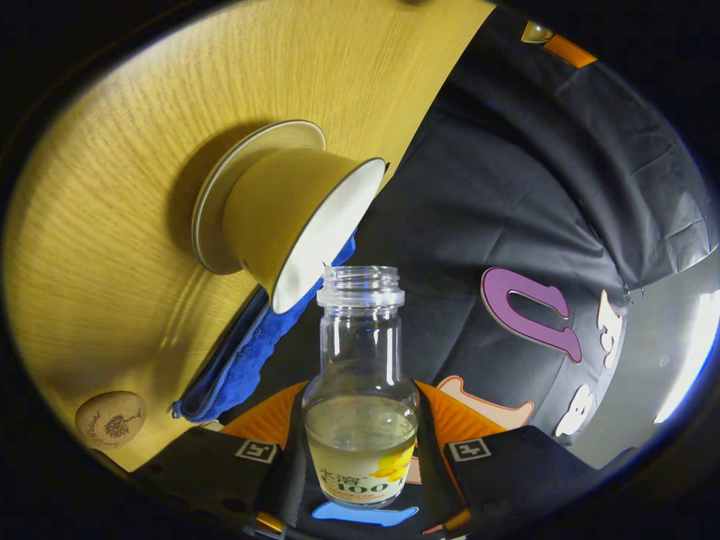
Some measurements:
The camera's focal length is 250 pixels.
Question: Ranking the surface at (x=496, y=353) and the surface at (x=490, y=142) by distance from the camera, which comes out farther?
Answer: surface at (x=490, y=142)

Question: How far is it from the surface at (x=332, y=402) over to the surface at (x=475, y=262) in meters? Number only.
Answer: 0.561

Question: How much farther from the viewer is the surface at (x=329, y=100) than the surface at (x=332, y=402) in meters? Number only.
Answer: 0.053

